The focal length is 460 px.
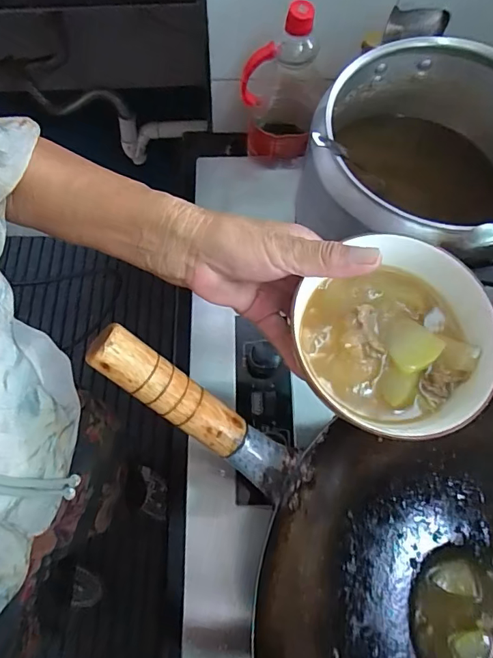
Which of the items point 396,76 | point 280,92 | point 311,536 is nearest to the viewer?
point 311,536

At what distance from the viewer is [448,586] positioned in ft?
1.555

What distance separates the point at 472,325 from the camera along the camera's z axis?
311 millimetres

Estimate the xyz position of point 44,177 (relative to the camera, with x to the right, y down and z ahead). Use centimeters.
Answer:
(-15.6, -11.8, 33.2)

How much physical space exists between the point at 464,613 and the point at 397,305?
322 mm

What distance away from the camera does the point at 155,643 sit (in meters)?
1.117

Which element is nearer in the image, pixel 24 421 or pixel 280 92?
pixel 24 421

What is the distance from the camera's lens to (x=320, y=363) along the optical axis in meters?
0.315

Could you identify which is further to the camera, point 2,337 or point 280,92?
point 280,92

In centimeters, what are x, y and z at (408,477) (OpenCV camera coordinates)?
(15.3, 13.9, 47.4)

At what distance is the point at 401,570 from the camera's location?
0.470m

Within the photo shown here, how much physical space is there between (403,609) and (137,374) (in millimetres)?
349

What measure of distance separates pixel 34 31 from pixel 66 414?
1.414 meters

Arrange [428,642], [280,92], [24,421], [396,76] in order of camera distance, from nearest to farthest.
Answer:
1. [24,421]
2. [428,642]
3. [396,76]
4. [280,92]

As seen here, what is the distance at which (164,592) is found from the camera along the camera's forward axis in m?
1.137

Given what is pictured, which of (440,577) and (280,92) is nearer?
(440,577)

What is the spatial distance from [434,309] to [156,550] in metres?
1.070

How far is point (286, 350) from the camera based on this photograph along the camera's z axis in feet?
1.120

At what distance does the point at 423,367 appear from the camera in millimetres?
306

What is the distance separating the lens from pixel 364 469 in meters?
0.454

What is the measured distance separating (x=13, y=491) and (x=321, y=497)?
25.3cm

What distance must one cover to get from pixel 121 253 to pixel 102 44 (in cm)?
127.9

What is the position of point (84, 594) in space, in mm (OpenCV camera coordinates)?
(-398, 635, 1153)
